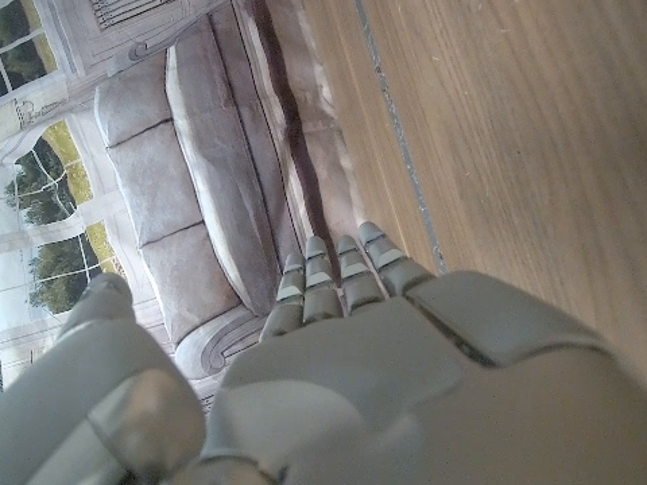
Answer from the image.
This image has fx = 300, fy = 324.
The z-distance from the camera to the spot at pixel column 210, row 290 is 21.4in.
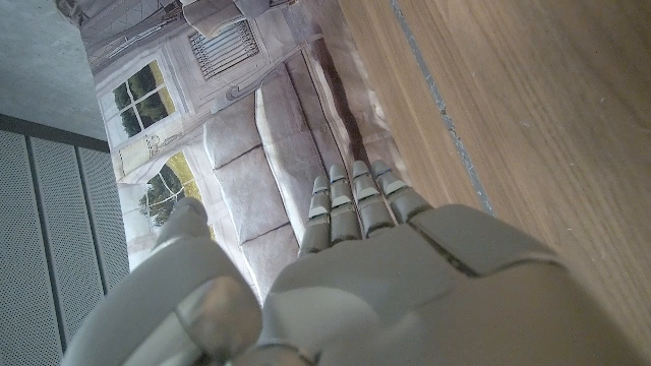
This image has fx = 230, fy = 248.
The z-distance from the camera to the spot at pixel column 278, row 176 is 21.3in.
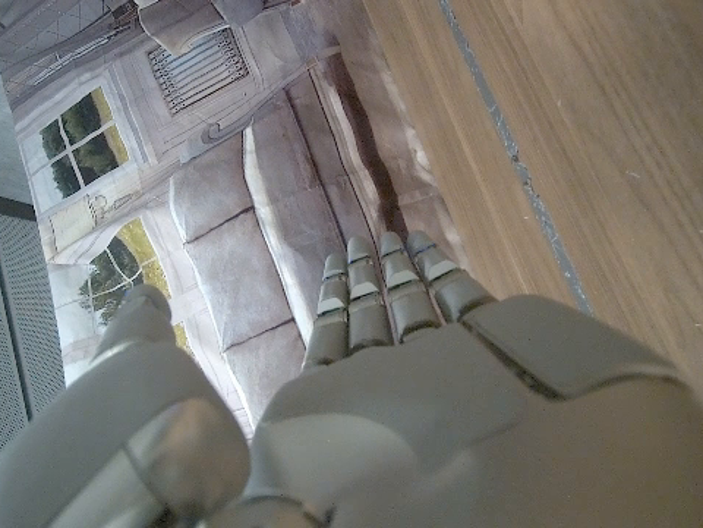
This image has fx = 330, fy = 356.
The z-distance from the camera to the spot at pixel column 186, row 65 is 26.6in.
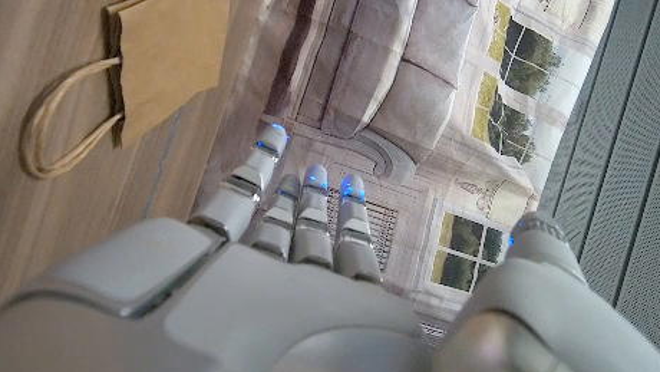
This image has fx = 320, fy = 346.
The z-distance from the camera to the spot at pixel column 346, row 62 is 26.0in.
